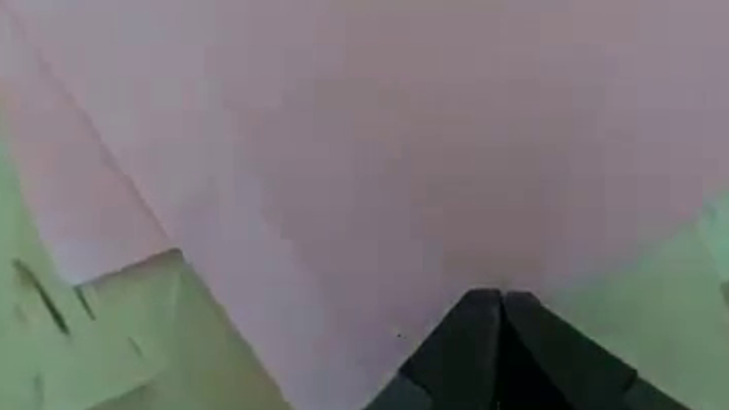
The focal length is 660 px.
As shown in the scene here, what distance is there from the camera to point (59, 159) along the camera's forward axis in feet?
0.378

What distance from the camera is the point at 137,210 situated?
0.113 m

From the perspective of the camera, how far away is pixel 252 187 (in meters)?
0.110

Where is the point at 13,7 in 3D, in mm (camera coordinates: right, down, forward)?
(-57, -33, 116)

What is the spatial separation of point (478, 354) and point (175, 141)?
0.206ft

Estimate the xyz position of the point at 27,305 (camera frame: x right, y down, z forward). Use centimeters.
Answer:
(-5.5, 1.7, 11.6)

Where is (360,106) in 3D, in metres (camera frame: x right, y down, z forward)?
(0.000, -0.016, 0.108)

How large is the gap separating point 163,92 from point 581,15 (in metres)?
0.069

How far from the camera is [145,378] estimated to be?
0.114 m

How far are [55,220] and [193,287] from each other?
0.084 ft

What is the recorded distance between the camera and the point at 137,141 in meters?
0.113

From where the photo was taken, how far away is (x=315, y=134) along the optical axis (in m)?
0.109

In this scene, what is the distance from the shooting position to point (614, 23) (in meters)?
0.101

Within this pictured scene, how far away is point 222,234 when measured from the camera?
11.1cm

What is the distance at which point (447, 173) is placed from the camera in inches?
4.16

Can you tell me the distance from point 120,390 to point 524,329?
69 mm

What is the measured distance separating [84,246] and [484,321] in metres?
0.068
